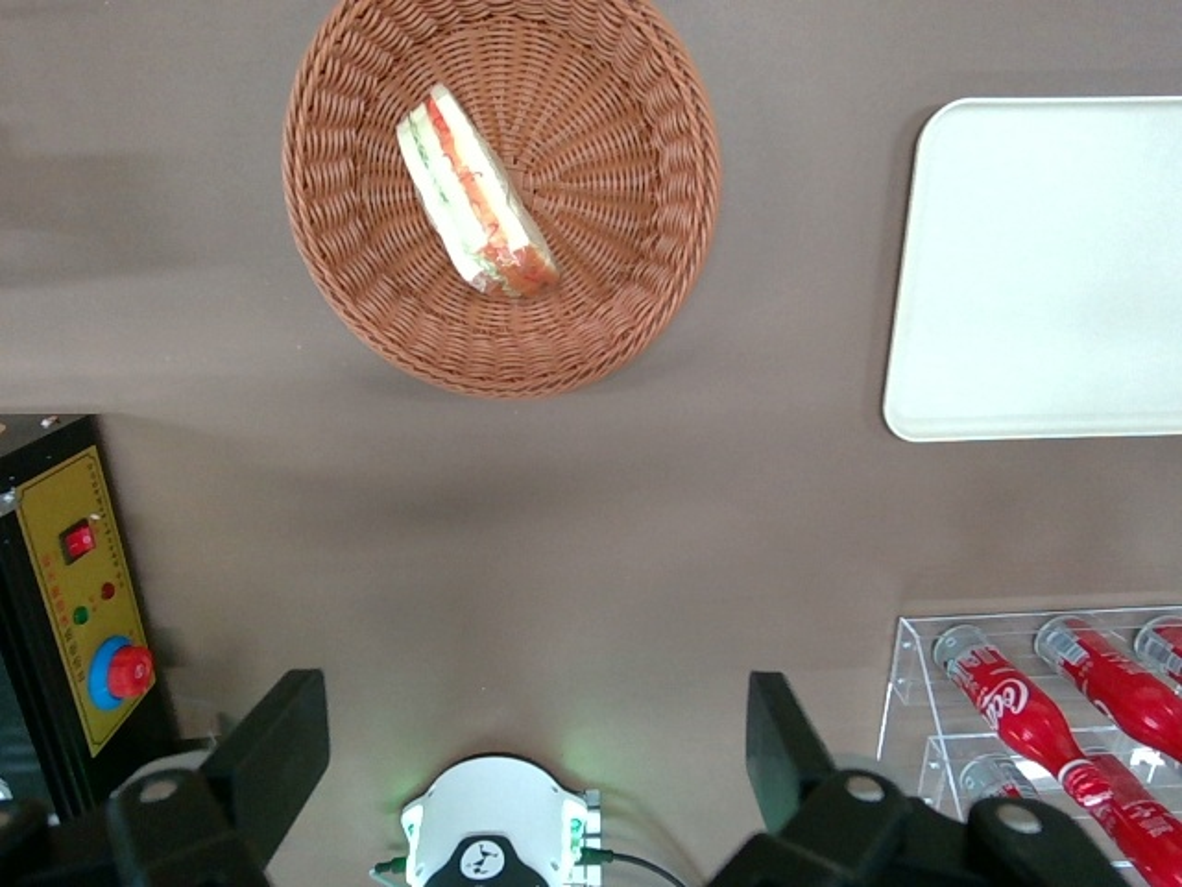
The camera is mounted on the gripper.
Operator: how long is the sandwich near <494, 244> actually, not in the image
In cm, please. No need to be exact.
Robot: 14 centimeters or so.
Operator: how wide the sandwich near <494, 244> is (cm)? No need to be exact.
Robot: Probably around 6 centimeters.
Operator: Camera distance of the sandwich near <494, 244> (cm)? No need to be exact.
Robot: About 44 centimeters from the camera.
